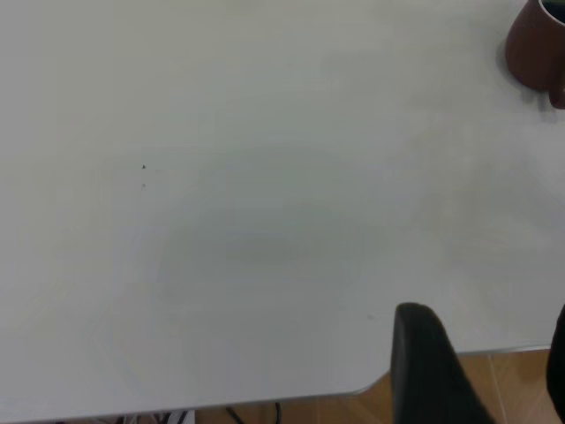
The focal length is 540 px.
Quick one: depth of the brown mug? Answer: 0.537 meters
